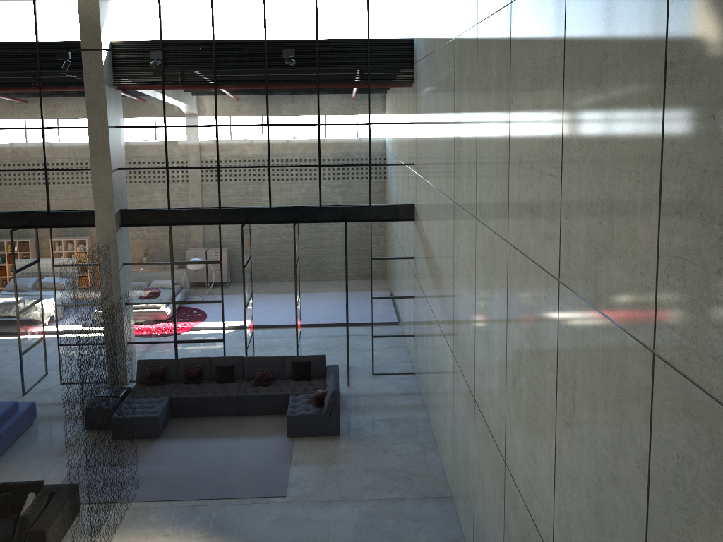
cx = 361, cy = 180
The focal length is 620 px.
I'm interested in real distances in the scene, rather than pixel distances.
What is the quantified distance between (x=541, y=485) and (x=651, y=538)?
194 cm

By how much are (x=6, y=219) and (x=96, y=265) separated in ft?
7.61

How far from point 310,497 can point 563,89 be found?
7.75m

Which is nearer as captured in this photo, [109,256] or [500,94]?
[500,94]

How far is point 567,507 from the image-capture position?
15.0ft

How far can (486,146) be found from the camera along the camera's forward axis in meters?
6.85

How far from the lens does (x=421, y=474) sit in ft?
32.9

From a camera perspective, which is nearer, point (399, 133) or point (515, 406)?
point (515, 406)

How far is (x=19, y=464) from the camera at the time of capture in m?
10.5

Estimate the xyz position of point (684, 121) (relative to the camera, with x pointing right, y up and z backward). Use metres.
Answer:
(1.54, 0.28, -2.95)

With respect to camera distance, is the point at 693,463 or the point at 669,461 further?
the point at 669,461

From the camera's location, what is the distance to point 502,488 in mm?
6431

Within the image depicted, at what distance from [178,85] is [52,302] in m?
8.51

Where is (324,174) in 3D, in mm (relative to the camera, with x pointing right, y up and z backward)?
(-798, 126, -13335)

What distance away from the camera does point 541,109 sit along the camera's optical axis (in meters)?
5.01

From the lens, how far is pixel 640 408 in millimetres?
3436

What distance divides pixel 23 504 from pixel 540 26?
29.8ft

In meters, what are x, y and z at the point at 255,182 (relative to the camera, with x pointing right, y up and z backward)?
(-2.26, -0.04, -13.29)

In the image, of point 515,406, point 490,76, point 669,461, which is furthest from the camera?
point 490,76

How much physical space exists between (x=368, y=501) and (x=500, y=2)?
7.46 metres

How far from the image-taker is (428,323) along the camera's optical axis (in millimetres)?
11644

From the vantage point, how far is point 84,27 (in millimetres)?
12294

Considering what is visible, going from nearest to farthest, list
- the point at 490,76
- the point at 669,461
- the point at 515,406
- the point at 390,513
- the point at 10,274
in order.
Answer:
the point at 669,461, the point at 515,406, the point at 490,76, the point at 390,513, the point at 10,274
